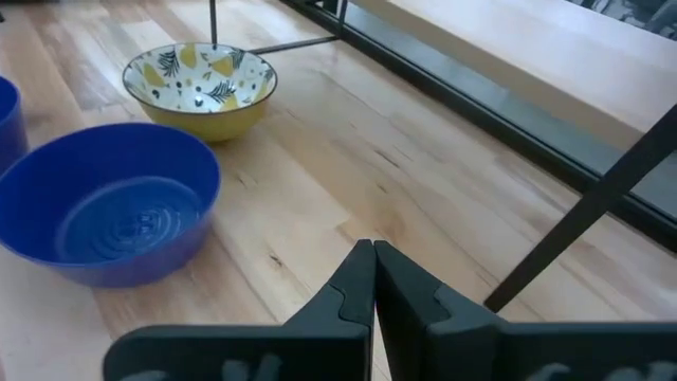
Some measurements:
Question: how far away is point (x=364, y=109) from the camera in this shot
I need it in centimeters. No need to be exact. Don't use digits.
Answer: forty centimetres

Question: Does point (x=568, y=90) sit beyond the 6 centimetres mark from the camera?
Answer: yes

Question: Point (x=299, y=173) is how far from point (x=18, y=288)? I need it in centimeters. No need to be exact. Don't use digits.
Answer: twenty centimetres

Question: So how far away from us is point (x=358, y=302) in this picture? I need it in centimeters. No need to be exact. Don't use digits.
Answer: seven centimetres

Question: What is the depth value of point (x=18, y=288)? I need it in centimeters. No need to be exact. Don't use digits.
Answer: twenty centimetres

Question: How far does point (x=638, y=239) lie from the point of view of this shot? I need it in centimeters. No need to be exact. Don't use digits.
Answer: thirty-one centimetres

